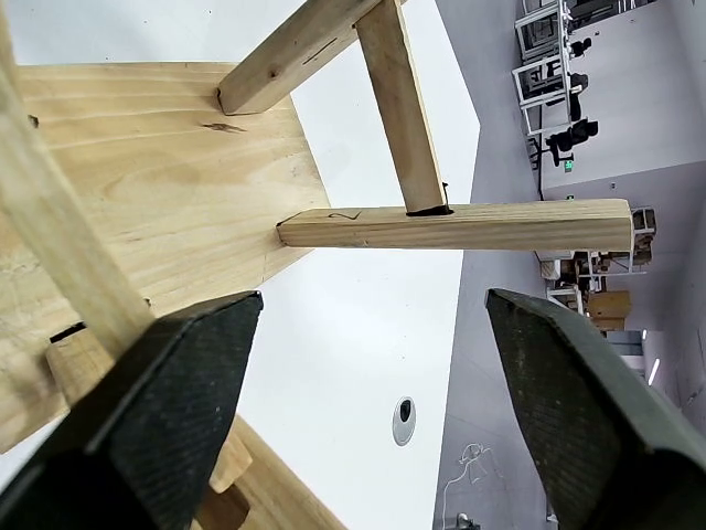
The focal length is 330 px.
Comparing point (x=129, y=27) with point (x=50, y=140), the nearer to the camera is point (x=50, y=140).
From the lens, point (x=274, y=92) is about 20.5 cm away.
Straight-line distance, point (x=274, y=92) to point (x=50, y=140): 11.6 cm.
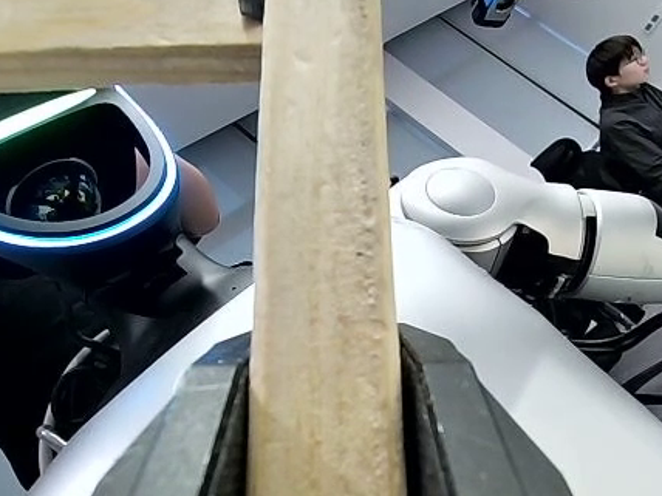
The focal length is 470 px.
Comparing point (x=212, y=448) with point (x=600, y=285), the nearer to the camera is point (x=212, y=448).
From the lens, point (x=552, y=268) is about 32.0 cm away.
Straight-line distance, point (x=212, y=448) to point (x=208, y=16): 10.0 cm.
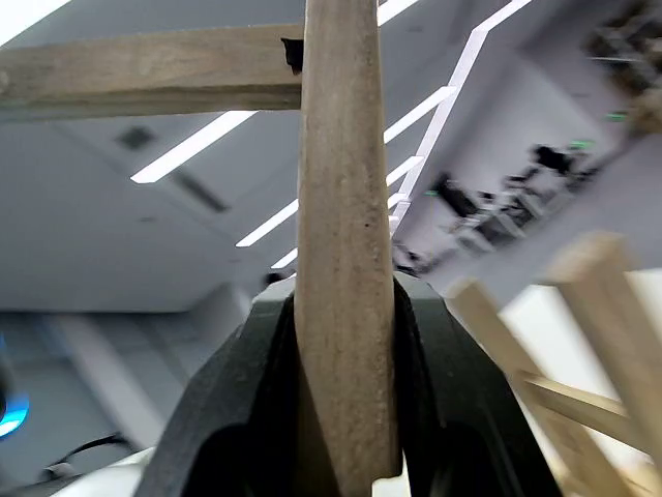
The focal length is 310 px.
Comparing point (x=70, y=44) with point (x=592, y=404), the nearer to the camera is point (x=70, y=44).
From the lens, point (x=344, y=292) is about 7.0 cm away.
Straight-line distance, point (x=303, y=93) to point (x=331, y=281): 5.6 cm.
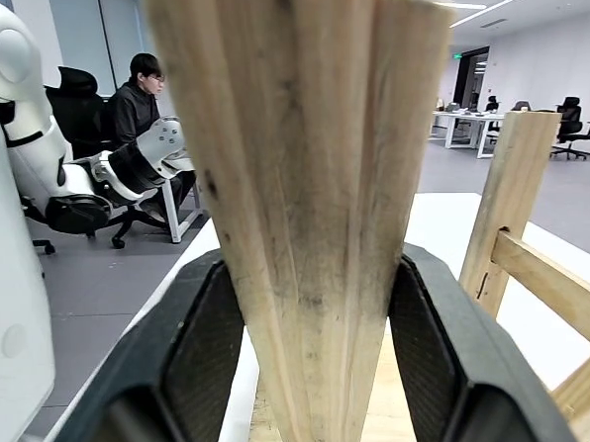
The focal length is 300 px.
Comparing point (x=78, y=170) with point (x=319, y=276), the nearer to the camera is point (x=319, y=276).
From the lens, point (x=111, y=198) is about 41.0 cm away.
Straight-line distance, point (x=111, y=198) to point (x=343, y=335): 41.9 cm.
